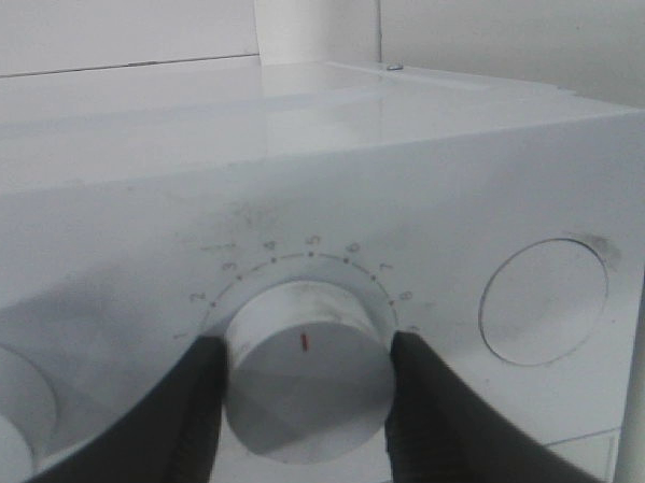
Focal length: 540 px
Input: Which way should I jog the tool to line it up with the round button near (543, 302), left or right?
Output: Right
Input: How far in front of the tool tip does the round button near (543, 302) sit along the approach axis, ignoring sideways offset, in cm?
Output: 1.9 centimeters
